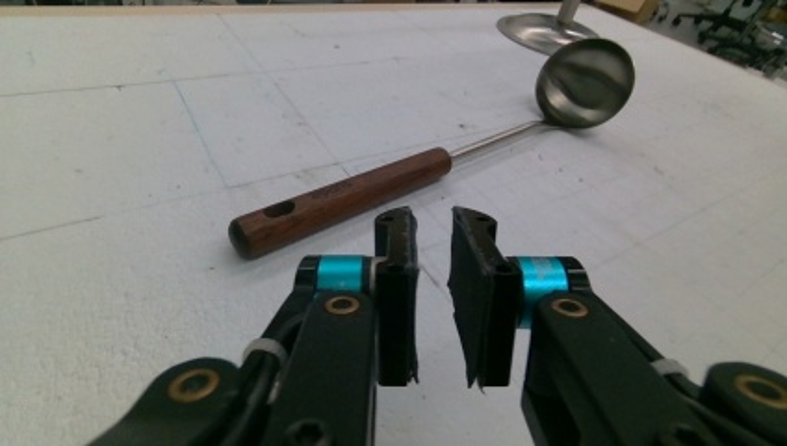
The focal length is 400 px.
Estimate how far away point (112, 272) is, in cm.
15.7
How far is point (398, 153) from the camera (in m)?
0.252
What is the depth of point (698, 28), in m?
3.234
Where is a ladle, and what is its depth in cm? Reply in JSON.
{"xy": [585, 77], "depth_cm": 29.7}
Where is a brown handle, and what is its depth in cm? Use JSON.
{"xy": [284, 222], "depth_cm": 17.4}
